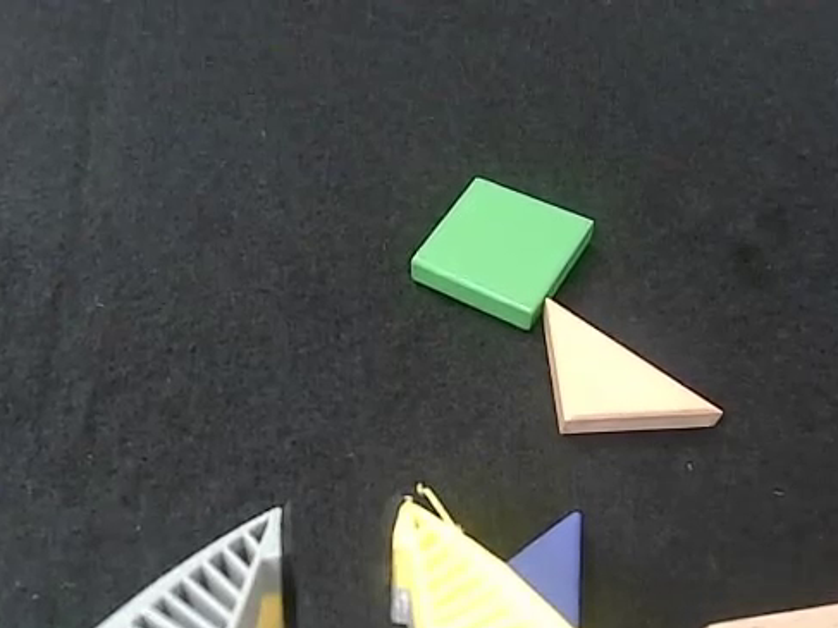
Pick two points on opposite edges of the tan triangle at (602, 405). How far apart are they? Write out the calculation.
True size ≈ 2.2 cm
Edges: (585, 433), (635, 355)
Size in the image = √((635 - 585)² + (433 - 355)²) = 93 px
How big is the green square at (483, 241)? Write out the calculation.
True size ≈ 3.5 cm
Edges: (440, 222), (562, 277)
Size in the image = √((562 - 440)² + (277 - 222)²) = 134 px
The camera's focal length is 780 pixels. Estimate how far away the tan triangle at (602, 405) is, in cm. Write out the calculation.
Depth = focal length · true size / size in the image = 780 · 2.2 / 93 = 18.5 cm
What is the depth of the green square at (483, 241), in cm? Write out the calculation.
Depth = focal length · true size / size in the image = 780 · 3.5 / 134 = 20.4 cm
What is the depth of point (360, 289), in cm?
21.0
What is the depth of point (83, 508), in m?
0.186
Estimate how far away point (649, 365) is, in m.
0.181
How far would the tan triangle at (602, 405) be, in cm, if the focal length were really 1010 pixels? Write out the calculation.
Depth = focal length · true size / size in the image = 1010 · 2.2 / 93 = 23.9 cm
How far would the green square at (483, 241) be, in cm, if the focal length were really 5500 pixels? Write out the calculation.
Depth = focal length · true size / size in the image = 5500 · 3.5 / 134 = 143.7 cm
